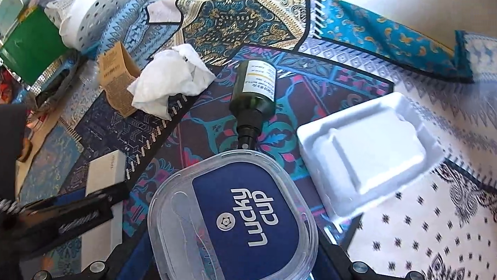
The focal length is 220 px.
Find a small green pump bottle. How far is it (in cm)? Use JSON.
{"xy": [253, 102], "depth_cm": 16.7}
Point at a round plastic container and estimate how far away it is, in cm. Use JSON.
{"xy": [233, 234], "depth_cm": 8.9}
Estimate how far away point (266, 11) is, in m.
0.245
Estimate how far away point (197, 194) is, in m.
0.100
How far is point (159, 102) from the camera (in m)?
0.219
